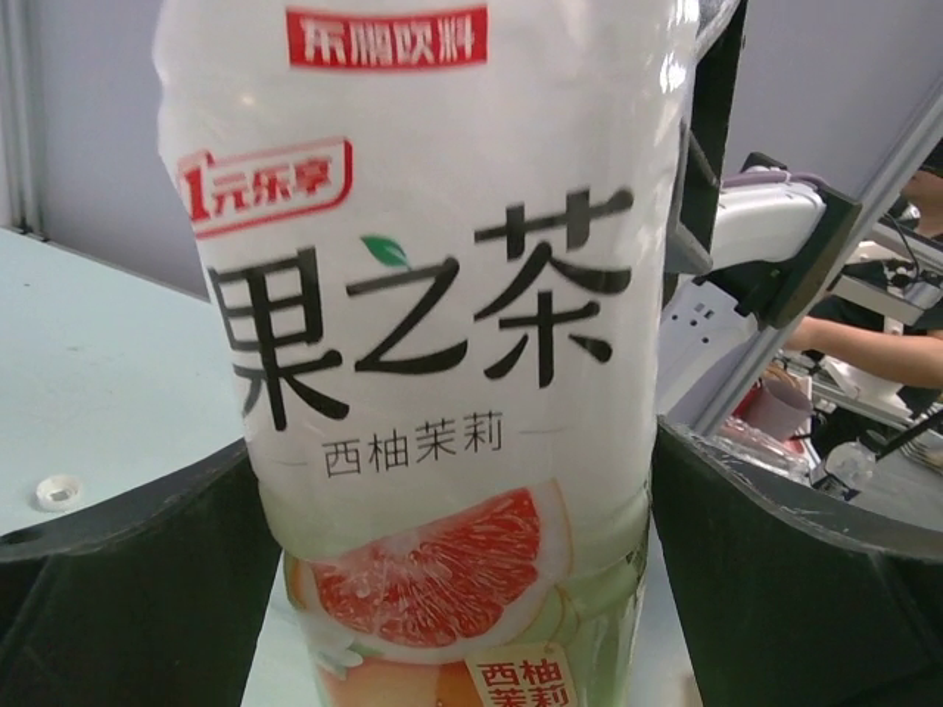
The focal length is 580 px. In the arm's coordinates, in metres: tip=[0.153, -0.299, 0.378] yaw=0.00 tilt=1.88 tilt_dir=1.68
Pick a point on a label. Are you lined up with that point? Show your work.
Label: at (450, 37)
Going straight down, the gripper lands: below the image
Gap right in the image ≈ -0.029 m
Gap up in the image ≈ -0.037 m (as if seen from straight overhead; perspective puts the point's pixel above the landing spot)
Image right, in the arm's axes = (cos(yaw), sin(yaw)) = (cos(0.00), sin(0.00)) = (1.000, 0.000)
Image up, in the arm's axes = (-sin(yaw), cos(yaw)) = (0.000, 1.000)
Move = gap right * image right + gap up * image up = -0.029 * (1.000, 0.000) + (-0.037) * (0.000, 1.000) = (-0.029, -0.037) m
Target = tip + move = (0.153, -0.299) + (-0.029, -0.037) = (0.124, -0.336) m
Distance to move = sqrt((-0.029)^2 + (-0.037)^2) = 0.047 m
Lined up (within 0.02 m)? 0.047 >= 0.02, so no
